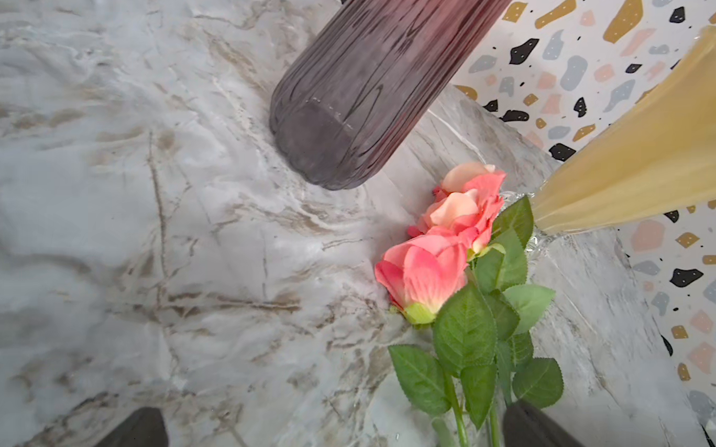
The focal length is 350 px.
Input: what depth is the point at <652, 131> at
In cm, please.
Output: around 32.0 centimeters
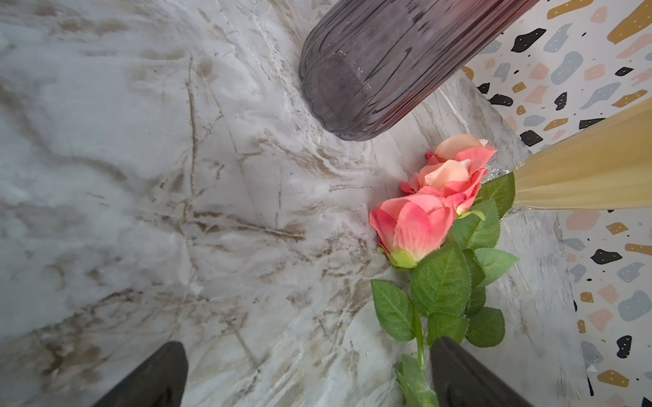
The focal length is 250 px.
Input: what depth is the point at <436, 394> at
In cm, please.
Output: around 9.3 centimeters
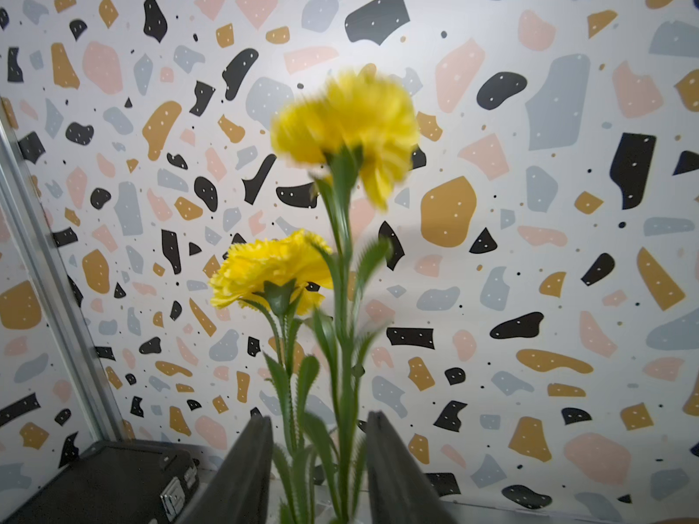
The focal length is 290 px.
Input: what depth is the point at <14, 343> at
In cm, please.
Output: around 37.6 centimeters
